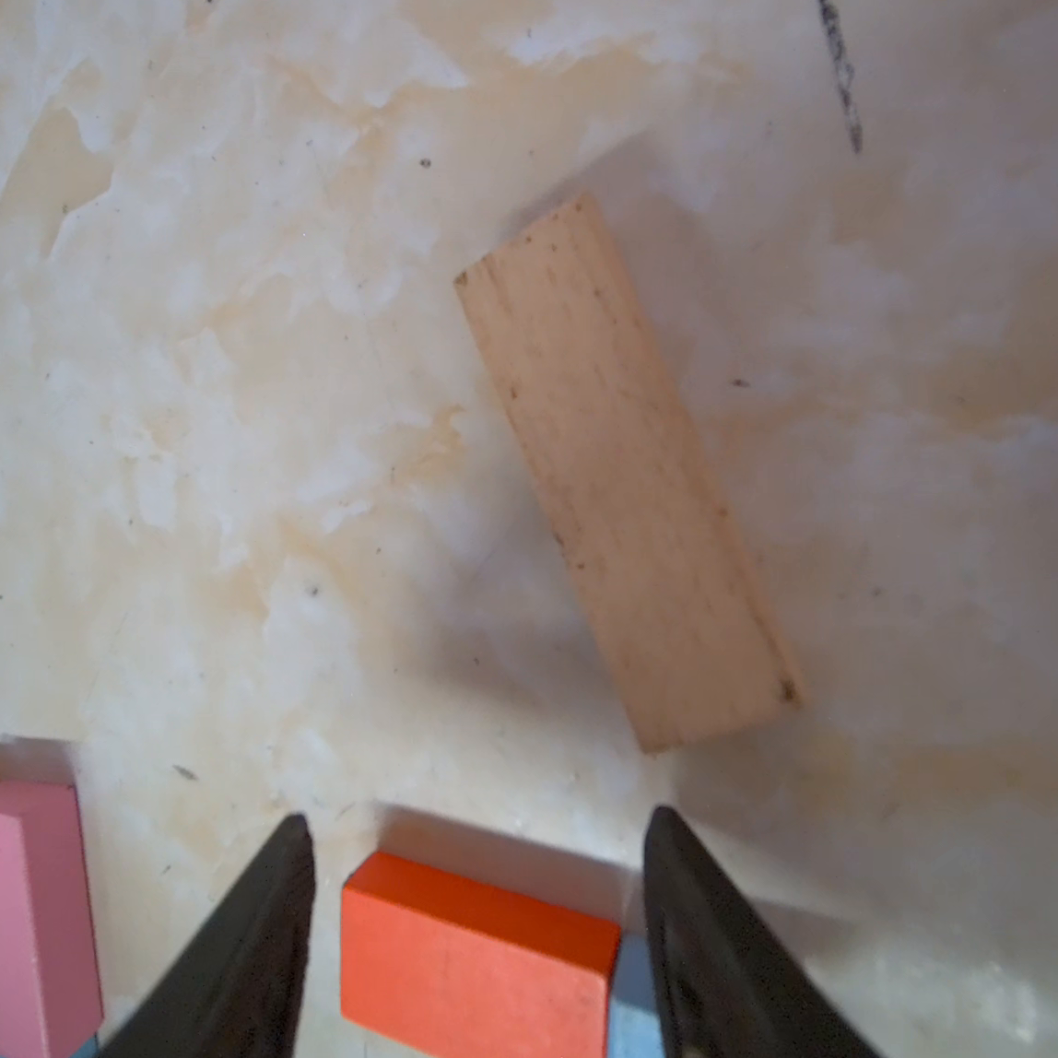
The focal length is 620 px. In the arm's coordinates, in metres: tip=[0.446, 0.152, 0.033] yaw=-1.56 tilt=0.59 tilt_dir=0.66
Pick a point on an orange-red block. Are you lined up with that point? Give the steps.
Orange-red block: pixel (476, 948)
Spot straight below the gripper: (513, 798)
Offset right in the picture ≈ -0.002 m
Offset up in the picture ≈ -0.019 m
Picture right, in the arm's axes = (cos(yaw), sin(yaw)) = (cos(-1.56), sin(-1.56)) = (0.011, -1.000)
Picture up, in the arm's axes = (-sin(yaw), cos(yaw)) = (1.000, 0.011)
Move = offset right * picture right + offset up * picture up = -0.002 * (0.011, -1.000) + (-0.019) * (1.000, 0.011) = (-0.019, 0.002) m
Target = tip + move = (0.446, 0.152) + (-0.019, 0.002) = (0.427, 0.154) m
Length of the move = sqrt((-0.019)^2 + 0.002^2) = 0.019 m
Lined up (within 0.02 m)? 0.019 < 0.02, so yes
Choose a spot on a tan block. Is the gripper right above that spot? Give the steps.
Tan block: pixel (620, 478)
Spot straight below the gripper: (513, 798)
Offset right in the picture ≈ 0.022 m
Offset up in the picture ≈ 0.055 m
Picture right, in the arm's axes = (cos(yaw), sin(yaw)) = (cos(-1.56), sin(-1.56)) = (0.011, -1.000)
Picture up, in the arm's axes = (-sin(yaw), cos(yaw)) = (1.000, 0.011)
Move = offset right * picture right + offset up * picture up = 0.022 * (0.011, -1.000) + 0.055 * (1.000, 0.011) = (0.055, -0.021) m
Target = tip + move = (0.446, 0.152) + (0.055, -0.021) = (0.501, 0.131) m
Length of the move = sqrt(0.055^2 + (-0.021)^2) = 0.059 m
Lined up (within 0.02 m)? 0.059 >= 0.02, so no
